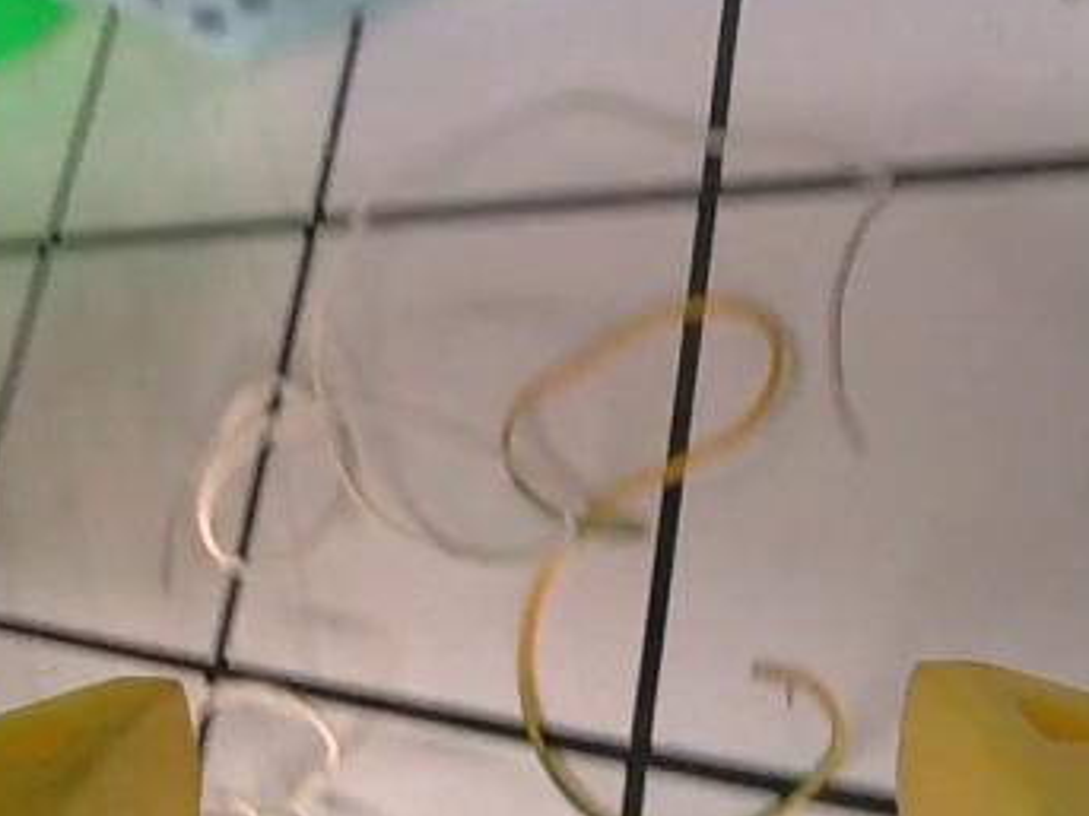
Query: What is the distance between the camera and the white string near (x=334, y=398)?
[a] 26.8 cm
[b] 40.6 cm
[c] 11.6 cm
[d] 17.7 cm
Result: a
